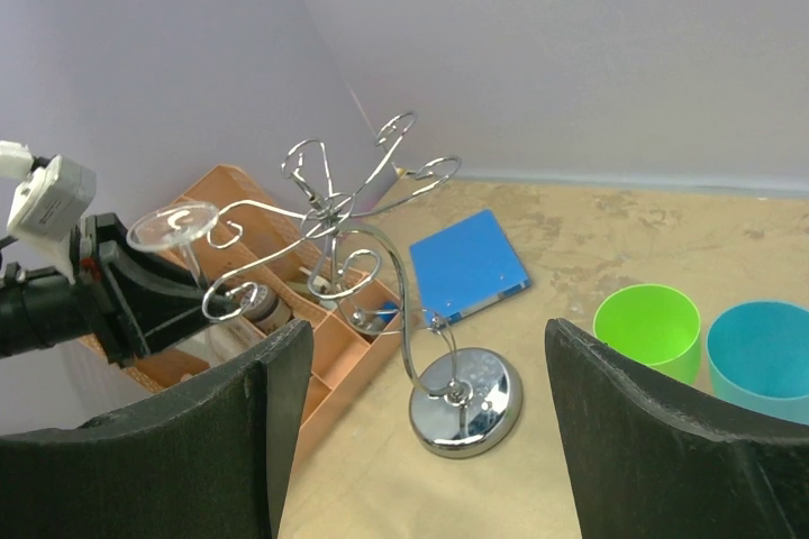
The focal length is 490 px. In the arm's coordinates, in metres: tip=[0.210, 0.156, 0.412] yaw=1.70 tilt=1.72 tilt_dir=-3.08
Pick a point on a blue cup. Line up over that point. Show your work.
Blue cup: at (773, 348)
Where the gripper would land: below the picture
Offset right in the picture: about 0.170 m
Offset up in the picture: about 0.143 m
Picture right, in the arm's axes = (cos(yaw), sin(yaw)) = (cos(1.70), sin(1.70)) = (-0.129, 0.992)
Picture up, in the arm's axes = (-sin(yaw), cos(yaw)) = (-0.992, -0.129)
Move = offset right * picture right + offset up * picture up = 0.170 * (-0.129, 0.992) + 0.143 * (-0.992, -0.129) = (-0.164, 0.150) m
New position = tip + move = (0.210, 0.156) + (-0.164, 0.150) = (0.046, 0.306) m
Length of the move = sqrt((-0.164)^2 + 0.150^2) = 0.222 m
Lined up already (within 0.02 m)? 0.222 >= 0.02, so no
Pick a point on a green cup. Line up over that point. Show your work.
Green cup: at (647, 326)
Where the gripper would land: below the picture
Offset right in the picture: about 0.088 m
Offset up in the picture: about 0.191 m
Picture right, in the arm's axes = (cos(yaw), sin(yaw)) = (cos(1.70), sin(1.70)) = (-0.129, 0.992)
Picture up, in the arm's axes = (-sin(yaw), cos(yaw)) = (-0.992, -0.129)
Move = offset right * picture right + offset up * picture up = 0.088 * (-0.129, 0.992) + 0.191 * (-0.992, -0.129) = (-0.201, 0.063) m
New position = tip + move = (0.210, 0.156) + (-0.201, 0.063) = (0.009, 0.219) m
Length of the move = sqrt((-0.201)^2 + 0.063^2) = 0.211 m
Lined up already (within 0.02 m)? 0.211 >= 0.02, so no
